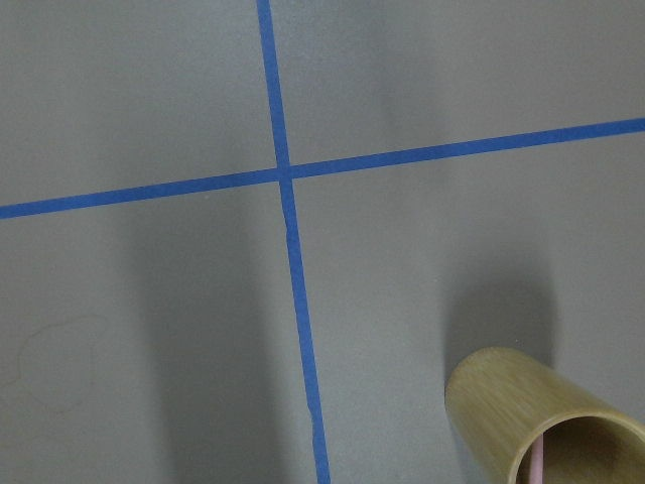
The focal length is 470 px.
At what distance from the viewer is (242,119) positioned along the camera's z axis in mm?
353

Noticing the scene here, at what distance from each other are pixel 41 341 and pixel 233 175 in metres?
0.198

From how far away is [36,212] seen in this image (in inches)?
14.15

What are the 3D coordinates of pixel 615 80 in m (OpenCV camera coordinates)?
(0.216, -0.119, 0.344)

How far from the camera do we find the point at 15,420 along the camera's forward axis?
0.365 metres

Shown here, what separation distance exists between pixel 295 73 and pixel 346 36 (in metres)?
0.046

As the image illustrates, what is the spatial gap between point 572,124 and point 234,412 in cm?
33.5

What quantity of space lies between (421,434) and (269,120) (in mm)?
264

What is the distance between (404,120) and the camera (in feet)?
1.145

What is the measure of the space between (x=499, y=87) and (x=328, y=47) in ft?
0.430

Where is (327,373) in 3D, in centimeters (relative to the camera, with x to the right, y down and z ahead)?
(0.3, 10.1, 35.5)

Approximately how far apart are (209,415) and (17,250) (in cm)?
19.6

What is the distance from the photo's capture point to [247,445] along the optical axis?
0.358 meters

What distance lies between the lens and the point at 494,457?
0.246m

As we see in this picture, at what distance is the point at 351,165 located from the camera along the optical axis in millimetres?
351

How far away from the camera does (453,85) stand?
34.7cm

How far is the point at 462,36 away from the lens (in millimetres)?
347

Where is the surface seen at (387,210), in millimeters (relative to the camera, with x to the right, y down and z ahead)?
(48, -23, 351)
